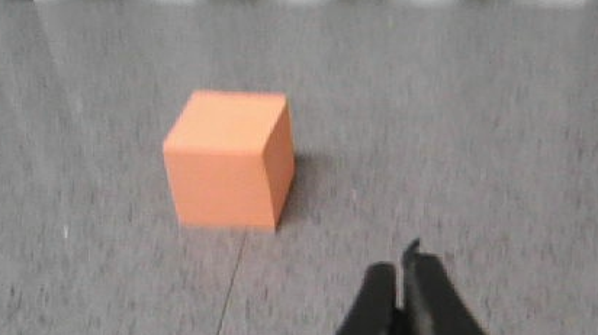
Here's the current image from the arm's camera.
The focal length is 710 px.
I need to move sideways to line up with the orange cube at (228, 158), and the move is 9.9 centimeters to the left.
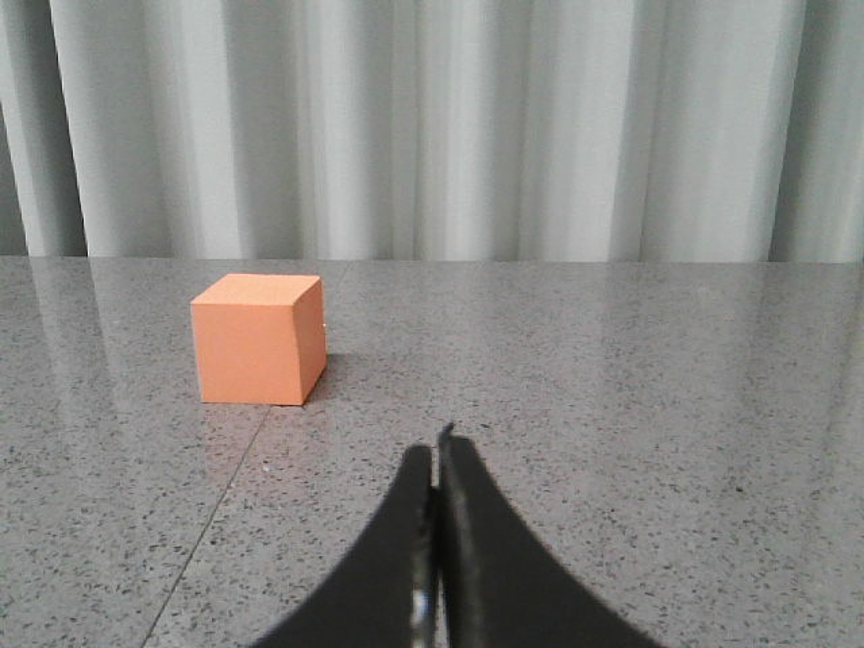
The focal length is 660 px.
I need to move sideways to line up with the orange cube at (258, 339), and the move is 10.1 centimeters to the left.
